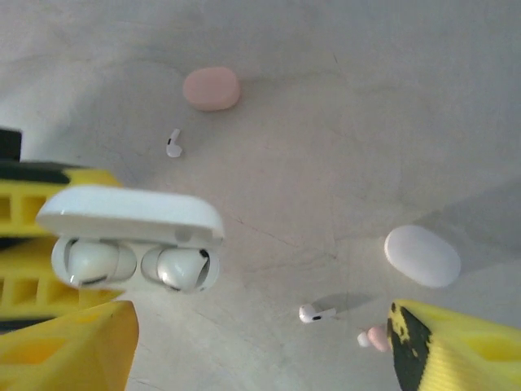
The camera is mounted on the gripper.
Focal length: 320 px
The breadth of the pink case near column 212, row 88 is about 4.4 centimetres.
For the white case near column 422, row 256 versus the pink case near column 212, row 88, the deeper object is the pink case.
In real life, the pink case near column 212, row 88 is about 6.1 centimetres long.
